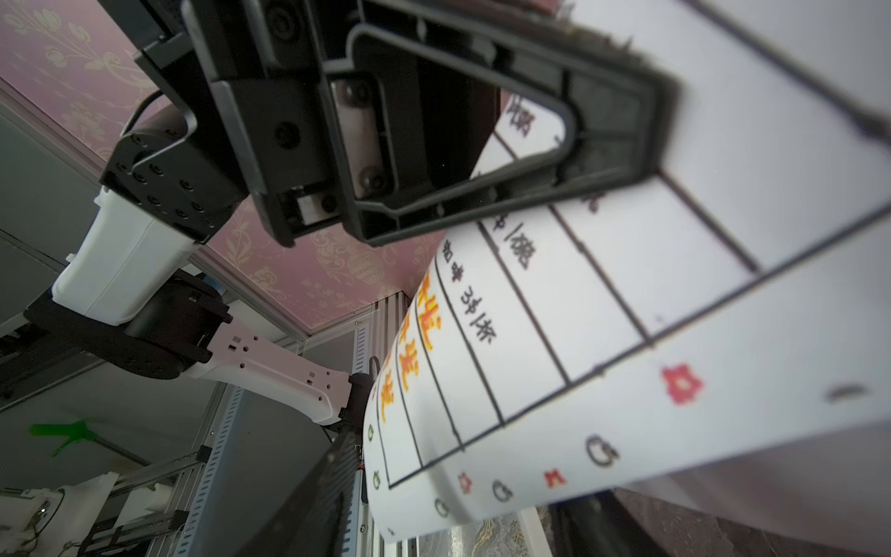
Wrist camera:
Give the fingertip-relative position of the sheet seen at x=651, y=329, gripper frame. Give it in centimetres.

right 3.5, then up 5.5, then back 1.8

